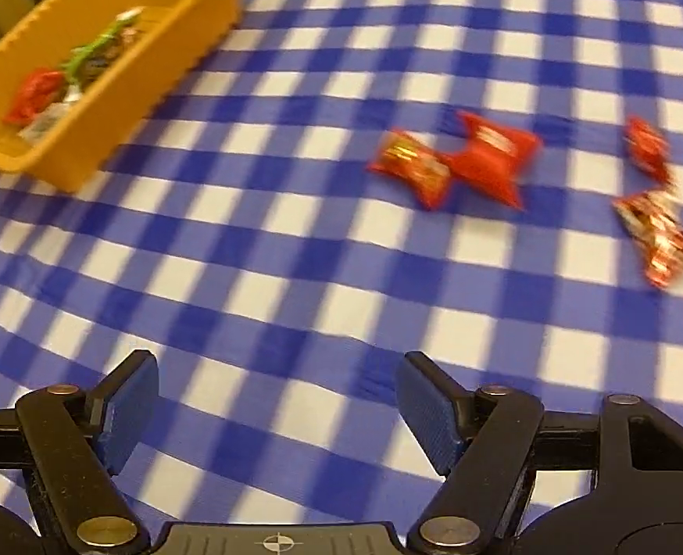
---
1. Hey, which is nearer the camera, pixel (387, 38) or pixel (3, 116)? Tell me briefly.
Going with pixel (387, 38).
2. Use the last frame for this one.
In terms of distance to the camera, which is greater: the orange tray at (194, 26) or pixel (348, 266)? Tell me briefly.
The orange tray at (194, 26) is further away.
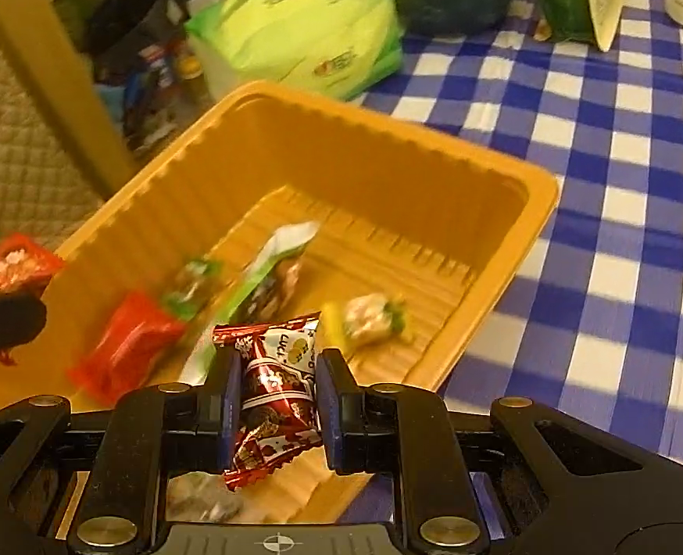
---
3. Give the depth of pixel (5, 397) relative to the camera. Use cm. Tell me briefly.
Estimated at 28.3 centimeters.
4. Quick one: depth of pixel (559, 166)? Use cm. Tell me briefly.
About 35.6 centimeters from the camera.
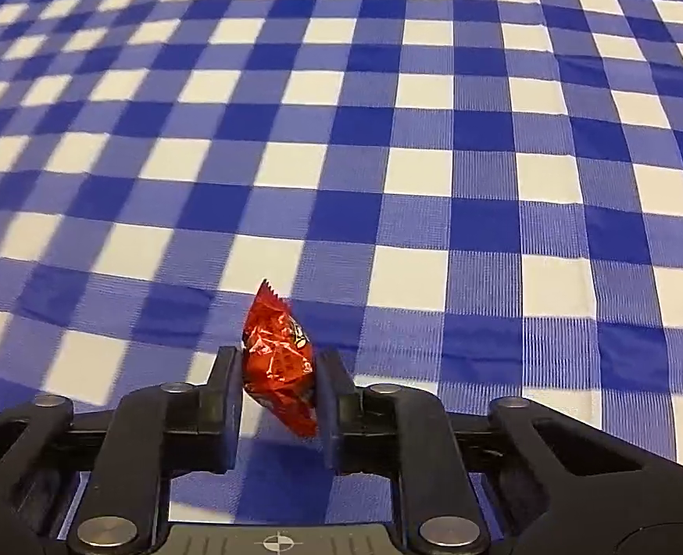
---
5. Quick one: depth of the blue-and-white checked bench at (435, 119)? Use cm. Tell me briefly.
About 26.4 centimeters.
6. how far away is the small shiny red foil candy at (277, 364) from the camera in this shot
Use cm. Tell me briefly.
It's about 13.9 centimeters away.
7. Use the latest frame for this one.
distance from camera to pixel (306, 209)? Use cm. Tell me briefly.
Depth: 23.8 centimeters.
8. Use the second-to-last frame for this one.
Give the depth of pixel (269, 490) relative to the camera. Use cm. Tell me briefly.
It's 26.4 centimeters away.
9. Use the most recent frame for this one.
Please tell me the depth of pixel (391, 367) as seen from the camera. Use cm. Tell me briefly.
I'd estimate 19.6 centimeters.
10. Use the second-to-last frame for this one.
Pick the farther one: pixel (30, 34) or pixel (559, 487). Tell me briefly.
The farther one is pixel (30, 34).
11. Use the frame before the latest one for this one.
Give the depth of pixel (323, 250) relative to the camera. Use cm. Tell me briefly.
Depth: 34.9 centimeters.
